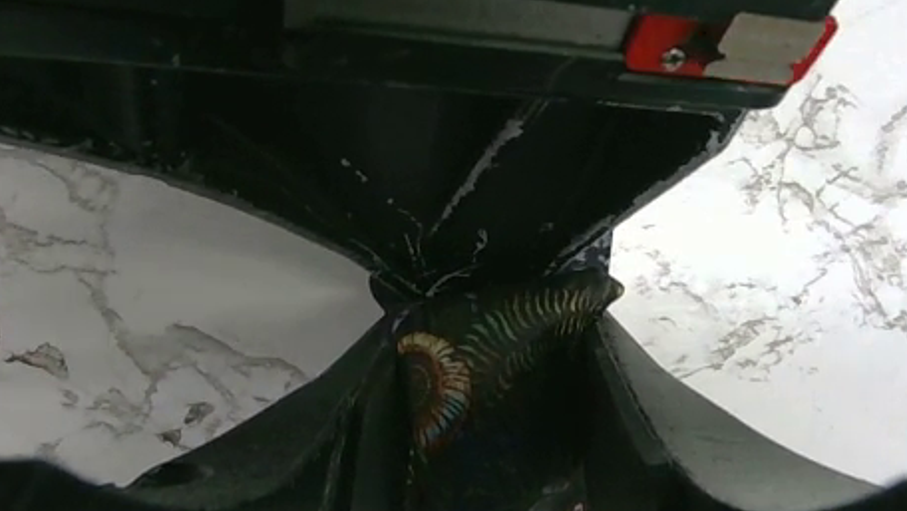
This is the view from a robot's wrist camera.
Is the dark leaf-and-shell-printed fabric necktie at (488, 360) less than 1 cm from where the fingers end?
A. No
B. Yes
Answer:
A.
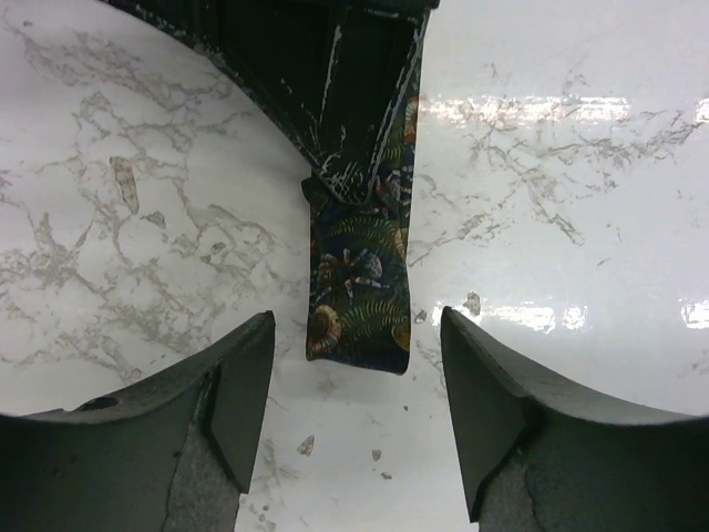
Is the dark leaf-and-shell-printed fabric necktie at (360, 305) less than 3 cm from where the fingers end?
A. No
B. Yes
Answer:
B.
